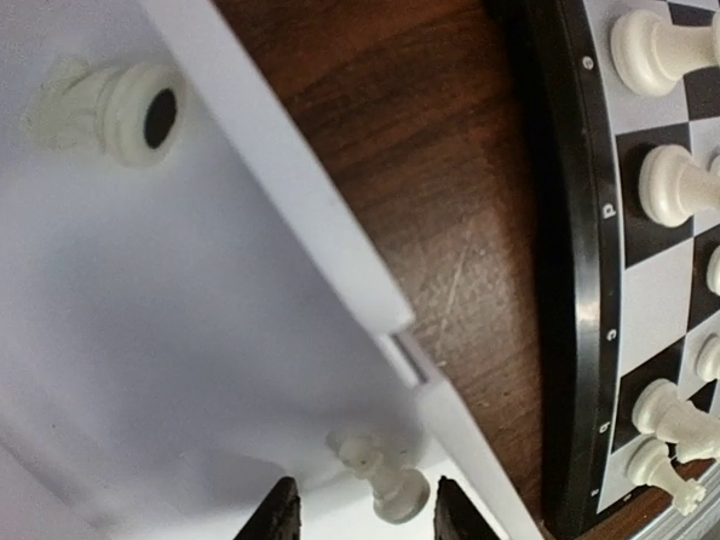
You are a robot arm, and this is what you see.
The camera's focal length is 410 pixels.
[INFO] pixel (155,289) z distance from camera: 73 mm
[INFO] true distance pixel (268,277) to pixel (189,381): 29 mm
[INFO] pixel (321,406) depth (from camera): 87 mm
[INFO] pixel (268,277) depth estimate: 77 mm
[INFO] Euclidean pixel (376,121)–pixel (712,259): 105 mm
[INFO] distance from pixel (18,237) to pixel (155,289): 33 mm
[INFO] pixel (376,121) z distance from camera: 78 mm
